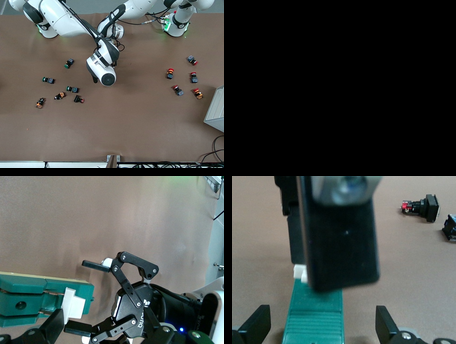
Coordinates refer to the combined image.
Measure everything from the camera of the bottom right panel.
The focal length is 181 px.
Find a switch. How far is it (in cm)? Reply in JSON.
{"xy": [315, 324], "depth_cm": 13.1}
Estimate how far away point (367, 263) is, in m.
0.077
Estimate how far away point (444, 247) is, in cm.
26.8
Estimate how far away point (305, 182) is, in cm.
7.0
